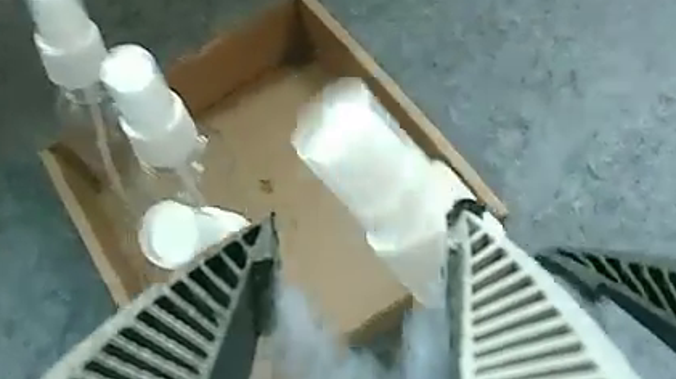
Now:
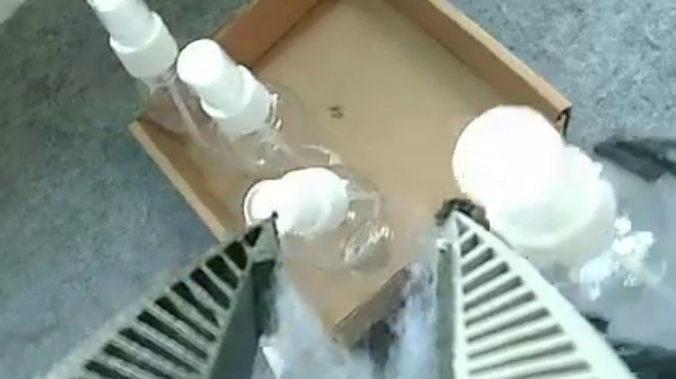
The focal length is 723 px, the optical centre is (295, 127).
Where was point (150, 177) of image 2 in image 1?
[51, 219]
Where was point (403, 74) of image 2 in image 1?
hidden
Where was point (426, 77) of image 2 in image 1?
hidden
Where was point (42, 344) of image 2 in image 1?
out of view
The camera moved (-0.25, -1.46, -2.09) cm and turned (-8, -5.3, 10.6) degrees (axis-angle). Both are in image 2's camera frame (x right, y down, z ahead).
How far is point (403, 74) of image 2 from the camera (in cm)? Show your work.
Same point in image 1: hidden, so can't triangulate
Depth by eye ≈ 37.7 cm
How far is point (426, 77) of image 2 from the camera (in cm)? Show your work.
Same point in image 1: hidden, so can't triangulate
Depth by eye ≈ 37.3 cm
